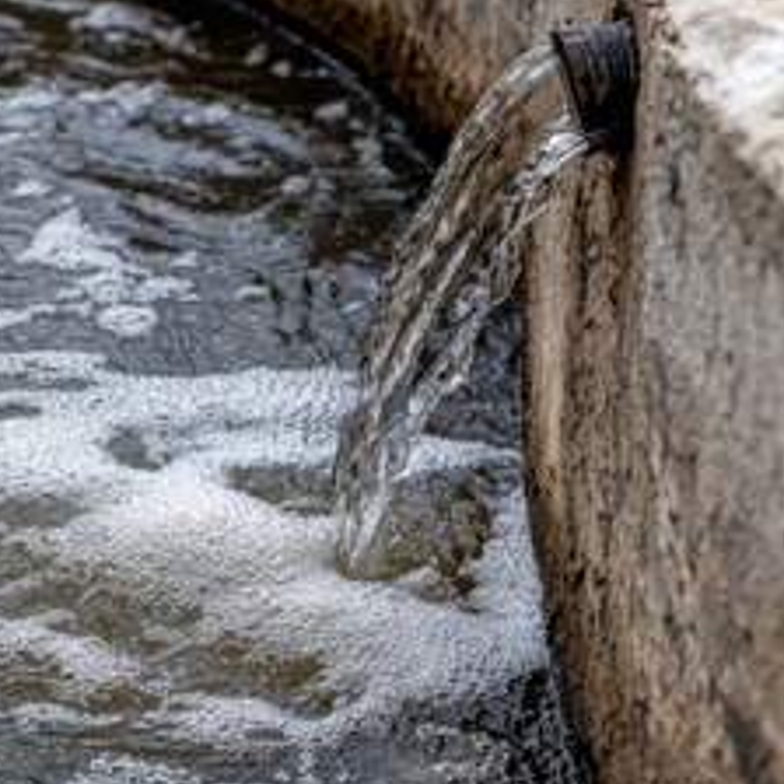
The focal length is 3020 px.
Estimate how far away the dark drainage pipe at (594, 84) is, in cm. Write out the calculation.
Opposite edges: (590, 23), (613, 152)
Actual size ≈ 14.1 cm
Apparent size = √((613 - 590)² + (152 - 23)²) = 131 px
Depth = focal length · actual size / apparent size = 3020 · 14.1 / 131 = 325.1 cm
